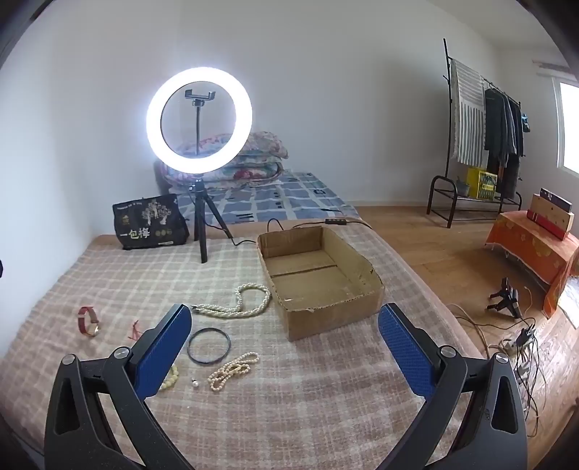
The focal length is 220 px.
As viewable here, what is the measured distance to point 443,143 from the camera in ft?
5.348

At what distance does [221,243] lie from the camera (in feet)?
1.969

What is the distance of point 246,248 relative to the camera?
0.570 m

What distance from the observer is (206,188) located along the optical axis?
1219mm

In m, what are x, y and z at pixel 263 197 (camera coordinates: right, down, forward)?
(-0.102, -0.203, 1.050)

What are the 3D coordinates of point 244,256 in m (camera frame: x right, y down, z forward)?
(-0.099, 0.040, 0.533)

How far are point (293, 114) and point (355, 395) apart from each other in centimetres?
173.3

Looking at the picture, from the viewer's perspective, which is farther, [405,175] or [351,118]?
[405,175]

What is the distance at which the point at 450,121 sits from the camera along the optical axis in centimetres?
122.2

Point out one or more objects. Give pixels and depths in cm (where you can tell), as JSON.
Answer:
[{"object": "small pearl strand", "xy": [232, 369]}, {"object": "watch", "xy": [89, 320]}, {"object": "loose bead", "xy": [195, 383], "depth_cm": 23.2}, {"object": "clothes rack", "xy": [489, 145]}, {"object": "open cardboard box", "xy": [326, 315], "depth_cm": 29.2}, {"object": "dark bangle", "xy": [209, 342]}]

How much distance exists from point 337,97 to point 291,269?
1593mm

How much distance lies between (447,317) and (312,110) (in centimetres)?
165.5

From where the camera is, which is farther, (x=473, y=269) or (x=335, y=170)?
(x=335, y=170)

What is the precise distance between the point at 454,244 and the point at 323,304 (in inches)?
54.31

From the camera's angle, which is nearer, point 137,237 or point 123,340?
point 123,340

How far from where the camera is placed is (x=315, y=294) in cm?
39.1

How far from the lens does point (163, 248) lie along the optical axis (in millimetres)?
574

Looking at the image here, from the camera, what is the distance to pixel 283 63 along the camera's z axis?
1303mm
